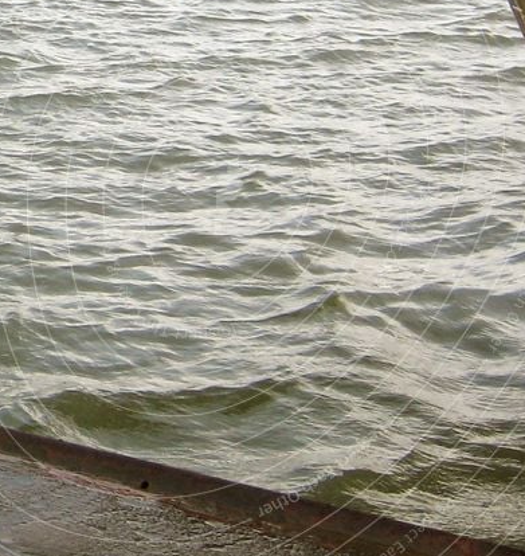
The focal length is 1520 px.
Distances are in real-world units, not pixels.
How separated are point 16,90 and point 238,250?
2.57 metres

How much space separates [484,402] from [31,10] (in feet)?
19.8

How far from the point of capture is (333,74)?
9.77 meters

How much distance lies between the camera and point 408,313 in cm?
673

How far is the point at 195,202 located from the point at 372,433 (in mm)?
2319

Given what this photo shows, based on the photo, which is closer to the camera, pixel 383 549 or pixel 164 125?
pixel 383 549

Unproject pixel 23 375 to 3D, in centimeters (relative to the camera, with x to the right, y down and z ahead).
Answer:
(-95, 39, 603)

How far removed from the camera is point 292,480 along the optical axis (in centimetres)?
535

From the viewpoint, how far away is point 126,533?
3436mm

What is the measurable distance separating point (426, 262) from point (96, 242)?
1.57m

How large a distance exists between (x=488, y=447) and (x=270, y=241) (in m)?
2.11

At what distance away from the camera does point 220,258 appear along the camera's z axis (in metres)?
7.13

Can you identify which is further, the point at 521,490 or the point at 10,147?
the point at 10,147

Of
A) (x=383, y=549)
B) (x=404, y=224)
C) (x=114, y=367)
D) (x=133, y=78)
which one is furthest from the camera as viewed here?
(x=133, y=78)

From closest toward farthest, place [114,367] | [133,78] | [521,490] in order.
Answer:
1. [521,490]
2. [114,367]
3. [133,78]

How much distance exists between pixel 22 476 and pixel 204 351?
2674mm

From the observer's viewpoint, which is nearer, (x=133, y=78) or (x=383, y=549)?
(x=383, y=549)

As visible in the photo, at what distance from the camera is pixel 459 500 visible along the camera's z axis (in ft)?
16.8

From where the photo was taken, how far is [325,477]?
5.36 metres

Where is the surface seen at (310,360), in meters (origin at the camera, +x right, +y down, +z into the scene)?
(0.20, 0.34, 6.27)

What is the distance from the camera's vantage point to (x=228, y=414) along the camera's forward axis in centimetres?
582

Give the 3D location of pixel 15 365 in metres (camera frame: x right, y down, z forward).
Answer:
(-0.99, 0.35, 6.11)

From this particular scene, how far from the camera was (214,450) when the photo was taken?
554 centimetres
